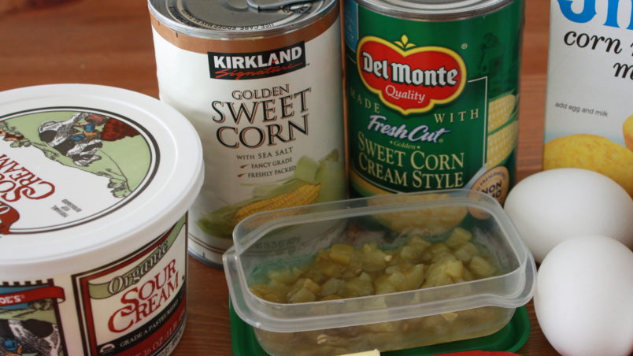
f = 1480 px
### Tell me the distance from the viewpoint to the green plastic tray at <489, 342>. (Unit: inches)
23.5

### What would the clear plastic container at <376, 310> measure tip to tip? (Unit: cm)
12.2

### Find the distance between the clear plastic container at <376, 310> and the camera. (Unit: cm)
57.3

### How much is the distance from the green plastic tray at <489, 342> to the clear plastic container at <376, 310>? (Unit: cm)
5.3

